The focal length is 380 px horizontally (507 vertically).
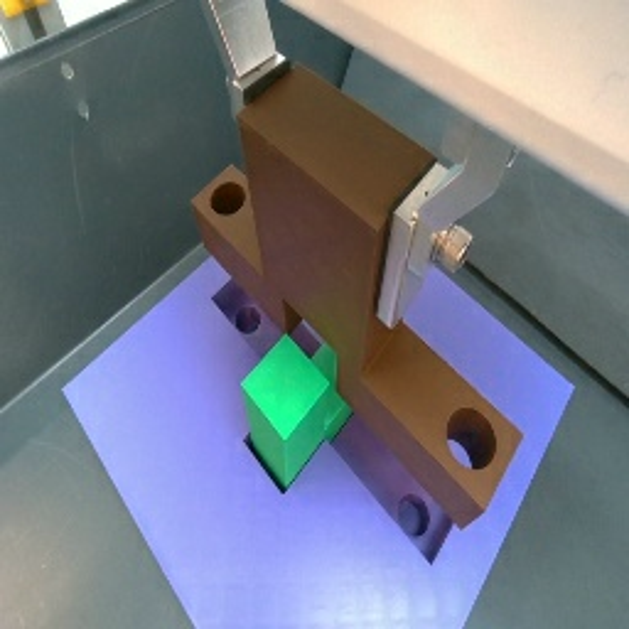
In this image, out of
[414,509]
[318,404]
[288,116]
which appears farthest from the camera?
[414,509]

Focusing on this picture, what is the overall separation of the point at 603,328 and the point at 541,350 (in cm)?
4.4

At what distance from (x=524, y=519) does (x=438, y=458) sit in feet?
0.528

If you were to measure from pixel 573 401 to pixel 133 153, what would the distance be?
374 mm

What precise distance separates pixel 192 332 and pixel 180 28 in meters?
0.174

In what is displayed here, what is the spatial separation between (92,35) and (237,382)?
197 millimetres

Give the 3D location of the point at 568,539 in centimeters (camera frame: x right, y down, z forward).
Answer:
(17.6, 11.4, 25.6)

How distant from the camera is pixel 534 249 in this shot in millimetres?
322

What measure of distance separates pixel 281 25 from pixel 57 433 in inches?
12.00

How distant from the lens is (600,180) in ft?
0.199

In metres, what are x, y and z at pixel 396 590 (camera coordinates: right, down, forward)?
(0.045, 0.105, 0.192)

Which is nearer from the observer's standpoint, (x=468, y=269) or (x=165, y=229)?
(x=165, y=229)

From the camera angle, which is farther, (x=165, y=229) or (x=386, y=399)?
(x=165, y=229)

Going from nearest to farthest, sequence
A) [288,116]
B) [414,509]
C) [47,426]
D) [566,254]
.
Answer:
1. [288,116]
2. [414,509]
3. [47,426]
4. [566,254]

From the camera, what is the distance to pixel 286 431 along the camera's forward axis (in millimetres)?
170

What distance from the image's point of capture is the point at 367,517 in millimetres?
207

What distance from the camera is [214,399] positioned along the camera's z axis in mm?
233

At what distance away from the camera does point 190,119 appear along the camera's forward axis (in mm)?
316

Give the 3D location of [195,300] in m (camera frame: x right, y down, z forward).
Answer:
(-0.077, -0.007, 0.265)

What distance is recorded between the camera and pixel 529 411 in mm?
236

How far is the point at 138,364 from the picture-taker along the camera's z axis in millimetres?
241

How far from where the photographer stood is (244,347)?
0.250 m
